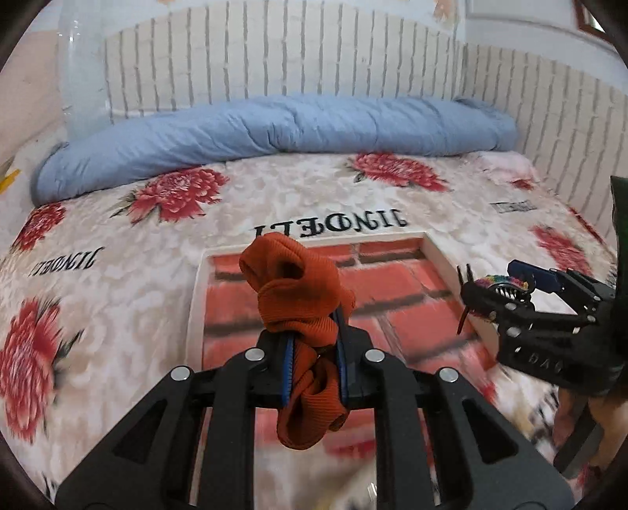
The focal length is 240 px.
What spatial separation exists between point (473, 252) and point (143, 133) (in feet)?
2.867

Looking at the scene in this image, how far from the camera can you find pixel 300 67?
821mm

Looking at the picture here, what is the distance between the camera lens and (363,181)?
542 millimetres

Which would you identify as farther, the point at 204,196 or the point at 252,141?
the point at 252,141

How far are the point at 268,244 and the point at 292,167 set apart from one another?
0.527m

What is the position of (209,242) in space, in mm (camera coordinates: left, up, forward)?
(163, 11, 353)

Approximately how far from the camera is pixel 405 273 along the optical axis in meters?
0.324

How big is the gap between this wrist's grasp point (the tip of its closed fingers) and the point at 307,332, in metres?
0.045

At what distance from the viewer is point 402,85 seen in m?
0.957

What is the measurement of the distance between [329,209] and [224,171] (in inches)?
12.58

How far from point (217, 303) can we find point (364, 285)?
18.3cm

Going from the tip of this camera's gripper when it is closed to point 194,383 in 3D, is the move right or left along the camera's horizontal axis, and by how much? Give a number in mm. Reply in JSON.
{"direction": "left", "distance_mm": 38}

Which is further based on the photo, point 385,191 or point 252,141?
point 252,141

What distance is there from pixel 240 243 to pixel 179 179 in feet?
1.061

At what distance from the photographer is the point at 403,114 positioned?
0.701 m

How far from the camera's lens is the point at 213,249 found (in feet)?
0.982

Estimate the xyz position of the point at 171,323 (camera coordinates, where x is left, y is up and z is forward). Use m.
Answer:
(0.165, -0.086, 0.238)

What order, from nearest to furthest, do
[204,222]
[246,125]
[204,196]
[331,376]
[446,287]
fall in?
[331,376]
[446,287]
[204,222]
[204,196]
[246,125]

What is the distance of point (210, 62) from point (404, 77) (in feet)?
2.978

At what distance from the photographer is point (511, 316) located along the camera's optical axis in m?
0.098

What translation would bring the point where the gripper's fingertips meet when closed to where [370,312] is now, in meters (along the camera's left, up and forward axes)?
(-0.066, -0.038, 0.142)

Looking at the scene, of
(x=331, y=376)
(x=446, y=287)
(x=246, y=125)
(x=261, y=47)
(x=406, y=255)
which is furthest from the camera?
(x=261, y=47)

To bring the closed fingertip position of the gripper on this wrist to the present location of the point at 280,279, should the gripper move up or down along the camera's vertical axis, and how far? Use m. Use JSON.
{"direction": "up", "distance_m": 0.024}

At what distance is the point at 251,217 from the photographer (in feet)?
1.340

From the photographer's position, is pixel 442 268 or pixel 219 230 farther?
pixel 219 230

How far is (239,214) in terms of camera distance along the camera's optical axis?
1.366 ft

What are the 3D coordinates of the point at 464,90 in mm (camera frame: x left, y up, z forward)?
(-868, 915, 964)
